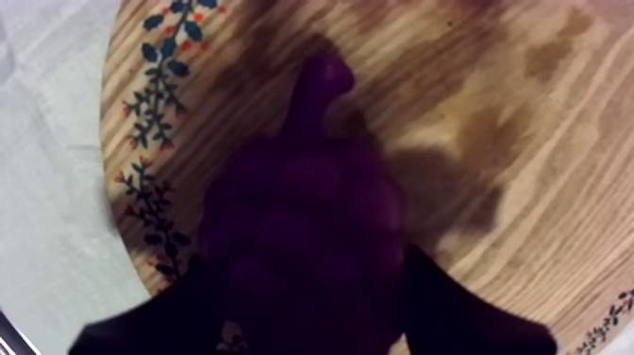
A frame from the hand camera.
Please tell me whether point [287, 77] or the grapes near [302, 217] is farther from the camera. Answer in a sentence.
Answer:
Of the two, point [287, 77] and the grapes near [302, 217], the farther is point [287, 77].
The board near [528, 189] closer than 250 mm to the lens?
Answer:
yes
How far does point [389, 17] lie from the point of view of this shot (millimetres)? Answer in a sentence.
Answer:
The scene depth at point [389, 17] is 113 mm.
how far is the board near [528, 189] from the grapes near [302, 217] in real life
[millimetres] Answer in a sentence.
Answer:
Between the grapes near [302, 217] and the board near [528, 189], the distance is 102 mm.
